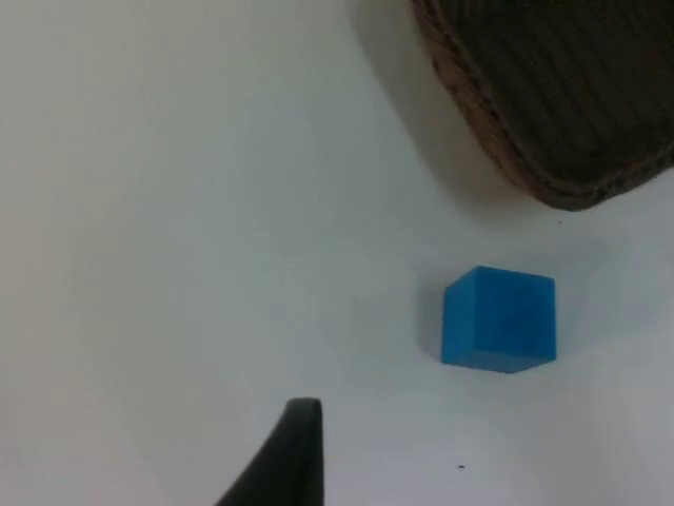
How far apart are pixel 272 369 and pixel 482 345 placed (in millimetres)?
120

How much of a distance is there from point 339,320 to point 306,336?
2.3 cm

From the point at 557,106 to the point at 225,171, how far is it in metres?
0.238

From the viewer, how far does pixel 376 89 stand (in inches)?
17.76

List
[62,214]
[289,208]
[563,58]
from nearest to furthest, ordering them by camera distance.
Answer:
1. [62,214]
2. [289,208]
3. [563,58]

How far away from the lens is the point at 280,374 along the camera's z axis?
0.372 meters

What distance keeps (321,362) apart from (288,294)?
0.148 ft

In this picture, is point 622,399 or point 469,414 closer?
point 469,414

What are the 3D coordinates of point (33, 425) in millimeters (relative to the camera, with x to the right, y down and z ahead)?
(-158, 82, 335)

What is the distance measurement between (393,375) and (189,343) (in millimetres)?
121

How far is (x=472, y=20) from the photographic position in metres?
0.464

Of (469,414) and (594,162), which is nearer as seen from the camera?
(469,414)

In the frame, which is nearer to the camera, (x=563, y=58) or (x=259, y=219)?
(x=259, y=219)

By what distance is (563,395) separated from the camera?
1.336 ft

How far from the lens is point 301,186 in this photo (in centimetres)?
41.4

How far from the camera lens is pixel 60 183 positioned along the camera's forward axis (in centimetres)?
38.0

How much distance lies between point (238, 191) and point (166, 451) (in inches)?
6.25

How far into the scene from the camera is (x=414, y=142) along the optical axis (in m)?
0.444

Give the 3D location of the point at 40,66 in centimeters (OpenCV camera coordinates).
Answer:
(-18.5, -12.2, 40.1)

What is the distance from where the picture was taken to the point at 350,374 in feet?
1.250

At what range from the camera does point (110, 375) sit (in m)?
0.351

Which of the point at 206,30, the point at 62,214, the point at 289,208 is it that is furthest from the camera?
the point at 206,30

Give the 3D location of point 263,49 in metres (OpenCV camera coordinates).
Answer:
(-0.052, -0.147, 0.441)
